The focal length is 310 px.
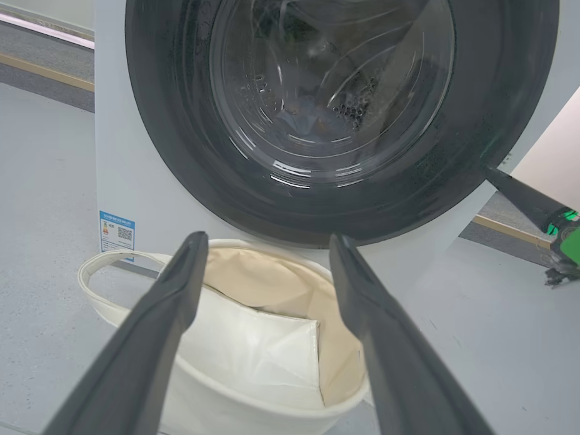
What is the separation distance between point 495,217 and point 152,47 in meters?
1.350

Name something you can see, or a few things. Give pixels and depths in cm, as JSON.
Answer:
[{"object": "washing machine door", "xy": [480, 84], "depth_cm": 35.0}]

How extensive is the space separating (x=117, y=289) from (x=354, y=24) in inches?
24.35

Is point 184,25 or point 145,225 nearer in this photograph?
point 184,25

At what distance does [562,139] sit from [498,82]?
1454 mm

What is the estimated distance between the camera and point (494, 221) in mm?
1266

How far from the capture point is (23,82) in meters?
1.185

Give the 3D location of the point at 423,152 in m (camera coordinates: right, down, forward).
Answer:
(0.176, -0.086, 0.411)

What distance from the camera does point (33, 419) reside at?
40.7 centimetres

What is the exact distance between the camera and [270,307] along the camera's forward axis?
0.579m

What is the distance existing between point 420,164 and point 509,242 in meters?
1.152

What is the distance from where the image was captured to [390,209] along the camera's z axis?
1.465ft

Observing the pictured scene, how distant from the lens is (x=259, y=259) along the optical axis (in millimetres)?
524

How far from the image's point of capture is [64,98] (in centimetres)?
121.2

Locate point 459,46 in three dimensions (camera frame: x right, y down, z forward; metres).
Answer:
(0.188, -0.190, 0.338)

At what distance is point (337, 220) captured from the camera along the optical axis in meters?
0.464

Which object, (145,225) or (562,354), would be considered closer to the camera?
(145,225)

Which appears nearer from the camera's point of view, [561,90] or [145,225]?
[561,90]
